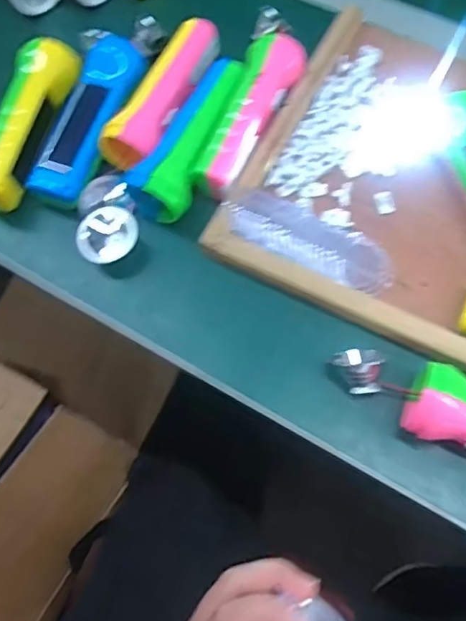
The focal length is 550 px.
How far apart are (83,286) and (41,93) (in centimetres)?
18.0

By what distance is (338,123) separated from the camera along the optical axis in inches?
19.18

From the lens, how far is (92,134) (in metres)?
0.472

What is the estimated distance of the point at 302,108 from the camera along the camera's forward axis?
19.25 inches

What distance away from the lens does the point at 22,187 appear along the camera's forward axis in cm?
47.6

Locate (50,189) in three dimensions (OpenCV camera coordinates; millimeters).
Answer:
(-150, -100, 458)

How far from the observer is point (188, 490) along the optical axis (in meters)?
0.643

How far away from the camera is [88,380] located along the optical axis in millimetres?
847

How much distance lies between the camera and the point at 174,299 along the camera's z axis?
0.463 meters

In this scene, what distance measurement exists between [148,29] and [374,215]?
28.0 centimetres

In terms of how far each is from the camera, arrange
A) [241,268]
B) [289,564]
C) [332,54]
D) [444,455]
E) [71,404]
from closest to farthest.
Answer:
[289,564], [444,455], [241,268], [332,54], [71,404]

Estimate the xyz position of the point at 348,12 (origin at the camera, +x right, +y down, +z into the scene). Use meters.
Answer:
(0.113, -0.293, 0.517)

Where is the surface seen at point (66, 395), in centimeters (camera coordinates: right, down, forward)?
(-24.7, 12.5, 85.4)

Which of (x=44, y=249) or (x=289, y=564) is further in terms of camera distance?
(x=44, y=249)

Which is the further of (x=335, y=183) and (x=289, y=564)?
(x=335, y=183)

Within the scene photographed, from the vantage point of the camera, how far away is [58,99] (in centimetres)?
50.1

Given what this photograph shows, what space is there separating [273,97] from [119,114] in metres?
0.135

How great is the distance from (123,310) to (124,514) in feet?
1.195

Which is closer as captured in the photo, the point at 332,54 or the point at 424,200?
the point at 424,200

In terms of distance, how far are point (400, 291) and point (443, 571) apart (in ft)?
1.689

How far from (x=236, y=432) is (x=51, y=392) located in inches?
11.25

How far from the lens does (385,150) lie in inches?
18.70

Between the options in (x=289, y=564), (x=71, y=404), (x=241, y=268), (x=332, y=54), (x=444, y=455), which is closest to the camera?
(x=289, y=564)
